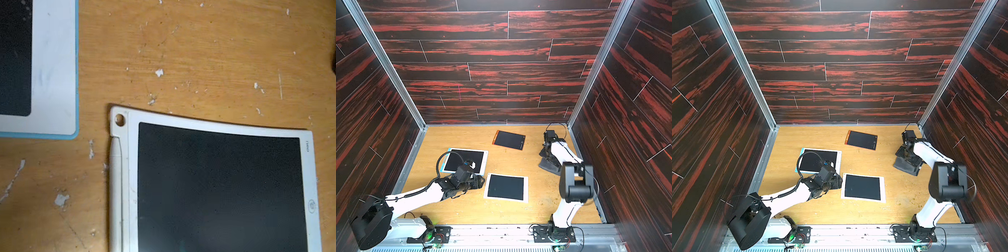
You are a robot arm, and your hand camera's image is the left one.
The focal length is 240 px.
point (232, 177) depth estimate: 23.3 centimetres
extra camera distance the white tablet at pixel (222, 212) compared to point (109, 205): 6.2 centimetres
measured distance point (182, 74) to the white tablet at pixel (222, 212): 11.5 centimetres
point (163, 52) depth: 20.4 centimetres
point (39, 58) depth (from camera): 13.9 centimetres
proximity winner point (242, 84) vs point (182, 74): point (182, 74)
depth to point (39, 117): 13.3 centimetres
